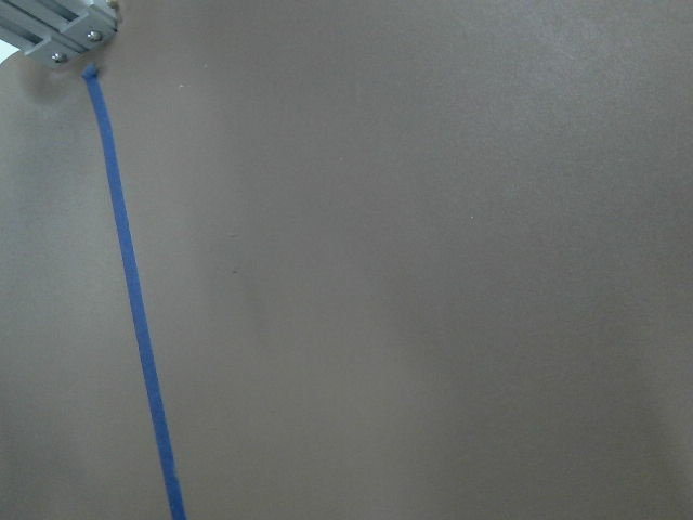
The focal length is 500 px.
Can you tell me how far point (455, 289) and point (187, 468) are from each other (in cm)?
19.0

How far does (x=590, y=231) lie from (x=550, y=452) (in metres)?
0.10

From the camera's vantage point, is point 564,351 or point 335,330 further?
point 335,330

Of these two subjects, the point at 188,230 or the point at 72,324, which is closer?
the point at 188,230

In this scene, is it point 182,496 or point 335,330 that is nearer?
point 335,330

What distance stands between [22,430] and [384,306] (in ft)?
0.91

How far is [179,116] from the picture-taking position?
0.32 meters

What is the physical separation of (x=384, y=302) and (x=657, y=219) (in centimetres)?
13.2

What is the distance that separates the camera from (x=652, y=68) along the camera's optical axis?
22.7 centimetres

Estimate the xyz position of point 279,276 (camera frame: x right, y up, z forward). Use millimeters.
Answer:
(-38, -11, 286)

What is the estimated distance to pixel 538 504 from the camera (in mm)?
228

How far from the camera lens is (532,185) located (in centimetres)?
24.1

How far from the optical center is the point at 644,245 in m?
0.22

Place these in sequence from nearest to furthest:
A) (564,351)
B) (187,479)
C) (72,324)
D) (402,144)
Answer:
1. (564,351)
2. (402,144)
3. (187,479)
4. (72,324)

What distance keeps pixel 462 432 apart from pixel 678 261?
12.4 cm

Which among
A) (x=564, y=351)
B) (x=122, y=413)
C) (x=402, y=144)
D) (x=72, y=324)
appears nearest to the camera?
(x=564, y=351)

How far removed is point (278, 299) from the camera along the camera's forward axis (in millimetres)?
285

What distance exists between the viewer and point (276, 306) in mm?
285

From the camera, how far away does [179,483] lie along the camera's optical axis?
0.30 metres

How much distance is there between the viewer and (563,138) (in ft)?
0.78

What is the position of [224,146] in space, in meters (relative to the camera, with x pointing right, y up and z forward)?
(-0.075, 0.068, 0.307)

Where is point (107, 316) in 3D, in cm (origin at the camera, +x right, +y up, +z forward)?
(-15.7, -3.9, 32.9)

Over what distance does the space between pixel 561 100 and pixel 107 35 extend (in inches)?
11.64
